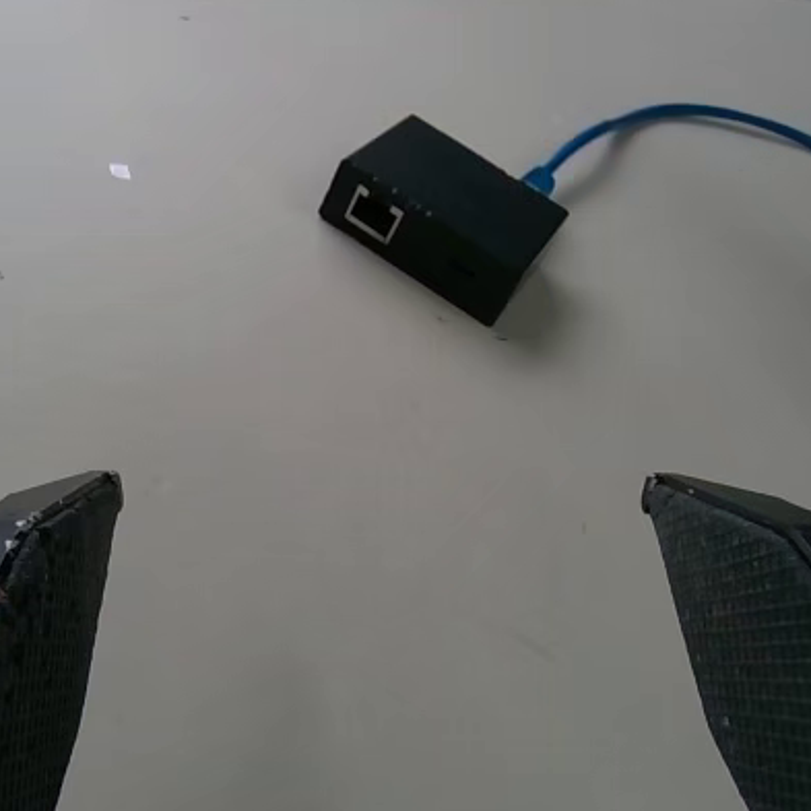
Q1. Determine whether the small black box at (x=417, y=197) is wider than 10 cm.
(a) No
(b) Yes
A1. a

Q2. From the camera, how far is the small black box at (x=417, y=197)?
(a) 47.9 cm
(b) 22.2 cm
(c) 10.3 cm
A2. b

